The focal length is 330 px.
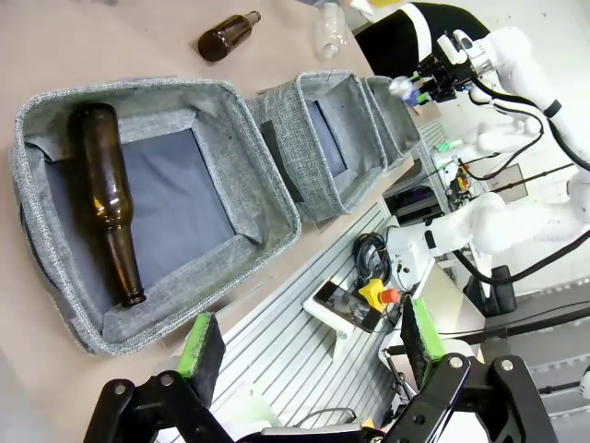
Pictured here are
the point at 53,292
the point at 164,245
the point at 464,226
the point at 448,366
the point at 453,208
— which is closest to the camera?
the point at 448,366

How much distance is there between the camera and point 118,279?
27.7 centimetres

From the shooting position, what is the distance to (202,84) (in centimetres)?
35.4

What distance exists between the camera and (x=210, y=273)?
1.252ft

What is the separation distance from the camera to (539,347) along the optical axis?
249.7 centimetres

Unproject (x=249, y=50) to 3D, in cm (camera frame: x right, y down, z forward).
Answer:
(-8.7, -33.3, 56.9)

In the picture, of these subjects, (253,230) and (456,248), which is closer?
(253,230)

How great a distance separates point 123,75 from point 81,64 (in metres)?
0.06

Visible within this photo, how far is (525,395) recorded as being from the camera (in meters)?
0.07

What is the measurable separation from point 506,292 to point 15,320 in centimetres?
312.4

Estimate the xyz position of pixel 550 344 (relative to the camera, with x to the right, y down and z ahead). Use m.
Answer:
(2.477, 1.144, 2.417)

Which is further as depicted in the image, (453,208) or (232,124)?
(453,208)

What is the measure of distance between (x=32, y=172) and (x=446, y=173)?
6.910ft

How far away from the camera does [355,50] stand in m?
1.02

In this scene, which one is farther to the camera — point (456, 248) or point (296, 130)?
point (456, 248)

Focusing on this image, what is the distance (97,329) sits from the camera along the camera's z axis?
10.22 inches

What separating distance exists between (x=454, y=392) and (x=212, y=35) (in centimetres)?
52.2

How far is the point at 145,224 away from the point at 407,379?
0.72 metres

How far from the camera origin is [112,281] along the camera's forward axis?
291 mm

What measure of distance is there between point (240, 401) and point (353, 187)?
1.426 feet

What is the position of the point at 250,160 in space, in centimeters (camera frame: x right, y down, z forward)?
(-5.9, -8.7, 42.9)

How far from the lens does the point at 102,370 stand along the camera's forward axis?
261 millimetres

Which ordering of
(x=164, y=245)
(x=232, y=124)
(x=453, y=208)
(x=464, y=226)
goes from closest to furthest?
(x=164, y=245) → (x=232, y=124) → (x=464, y=226) → (x=453, y=208)
